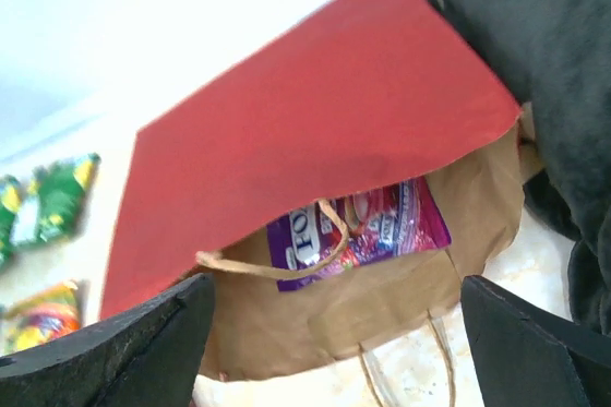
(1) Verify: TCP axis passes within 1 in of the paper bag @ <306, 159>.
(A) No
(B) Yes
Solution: (A)
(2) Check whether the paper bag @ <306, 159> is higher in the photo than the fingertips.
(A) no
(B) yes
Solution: (B)
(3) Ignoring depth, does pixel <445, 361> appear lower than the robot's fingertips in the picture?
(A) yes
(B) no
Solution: (A)
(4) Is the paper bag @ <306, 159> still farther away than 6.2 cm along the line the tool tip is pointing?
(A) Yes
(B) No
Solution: (A)
